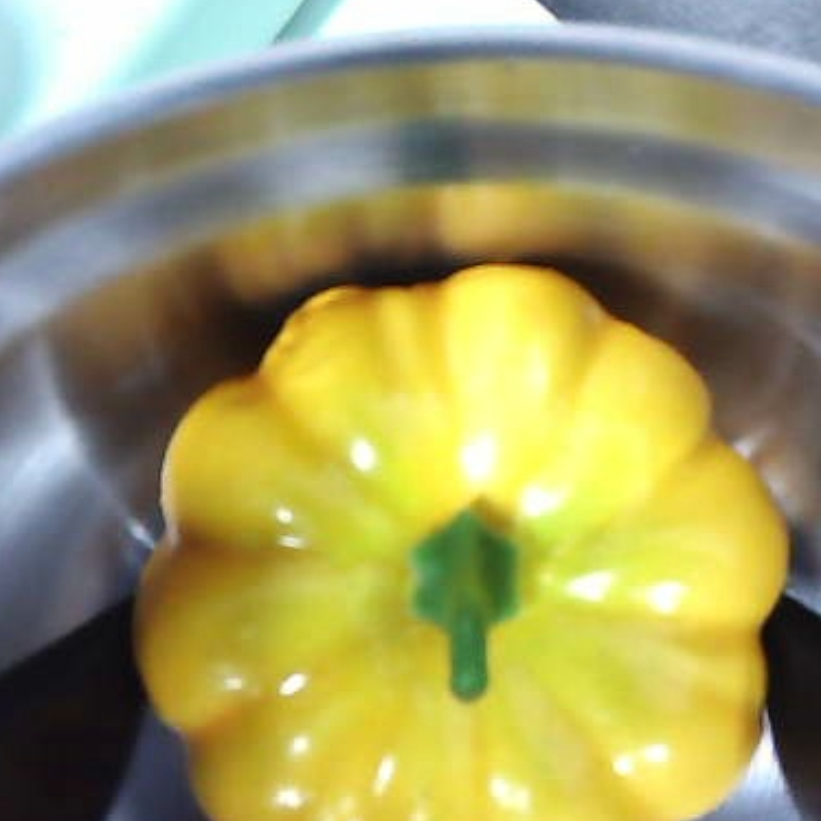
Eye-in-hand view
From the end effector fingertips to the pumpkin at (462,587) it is 2.8 cm.
